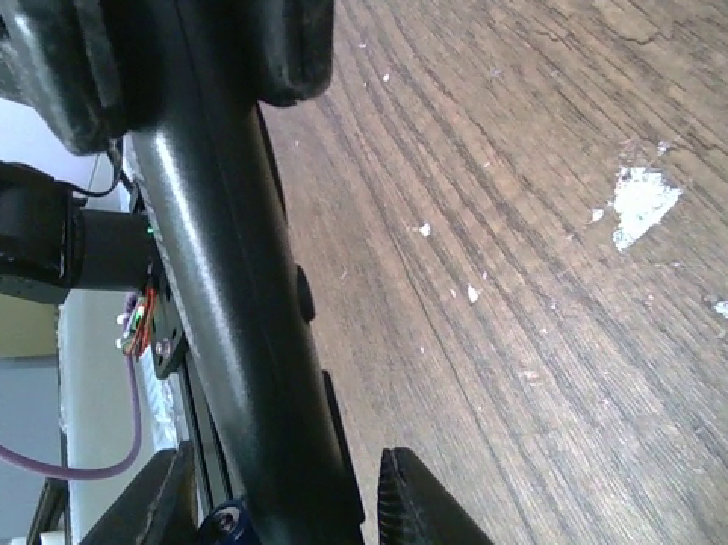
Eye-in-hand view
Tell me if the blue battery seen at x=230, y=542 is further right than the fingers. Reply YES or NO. NO
